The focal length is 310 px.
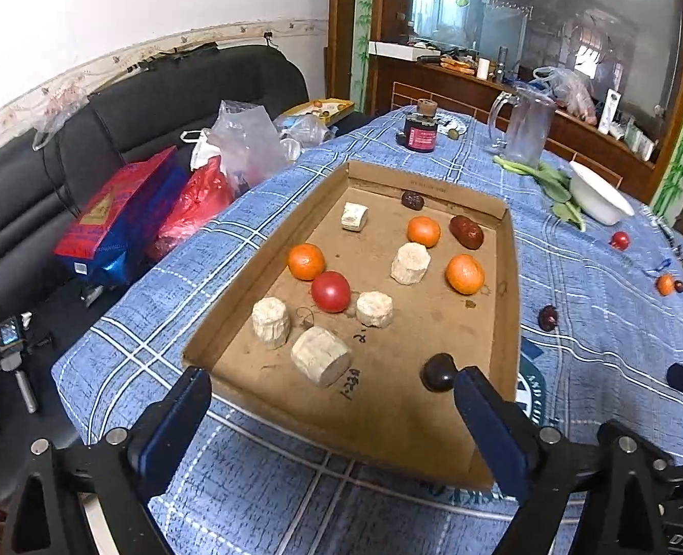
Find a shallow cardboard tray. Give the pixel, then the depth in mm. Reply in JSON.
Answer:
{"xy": [508, 293], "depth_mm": 245}

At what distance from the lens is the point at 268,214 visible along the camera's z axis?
1.065 feet

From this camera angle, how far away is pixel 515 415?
0.235ft

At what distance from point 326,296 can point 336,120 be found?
1082mm

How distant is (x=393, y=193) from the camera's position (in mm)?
369

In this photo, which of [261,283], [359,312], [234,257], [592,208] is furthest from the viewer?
[592,208]

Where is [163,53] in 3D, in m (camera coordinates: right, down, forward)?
(-0.684, -0.875, 0.831)

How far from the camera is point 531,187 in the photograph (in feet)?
1.41

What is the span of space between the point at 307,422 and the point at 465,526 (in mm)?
126

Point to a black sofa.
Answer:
(4, 221)

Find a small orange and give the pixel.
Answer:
(665, 284)

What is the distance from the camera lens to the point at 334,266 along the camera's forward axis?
0.28 meters

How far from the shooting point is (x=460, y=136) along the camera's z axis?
1.888 ft

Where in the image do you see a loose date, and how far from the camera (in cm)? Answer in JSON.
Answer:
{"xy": [548, 317], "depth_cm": 24.2}

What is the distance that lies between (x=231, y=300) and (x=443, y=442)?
17.8 cm

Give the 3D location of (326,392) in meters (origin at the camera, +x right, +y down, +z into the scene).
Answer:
(-0.010, 0.077, 0.200)

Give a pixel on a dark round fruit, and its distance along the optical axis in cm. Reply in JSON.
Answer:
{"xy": [438, 371], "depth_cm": 19.4}

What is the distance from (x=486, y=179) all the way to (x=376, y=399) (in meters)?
0.40

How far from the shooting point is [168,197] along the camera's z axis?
0.64 metres

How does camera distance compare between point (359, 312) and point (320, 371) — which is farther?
point (359, 312)

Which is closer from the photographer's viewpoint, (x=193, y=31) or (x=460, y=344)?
(x=460, y=344)

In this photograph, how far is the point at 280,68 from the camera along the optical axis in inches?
42.96

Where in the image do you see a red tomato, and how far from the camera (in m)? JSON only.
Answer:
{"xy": [330, 292], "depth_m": 0.232}
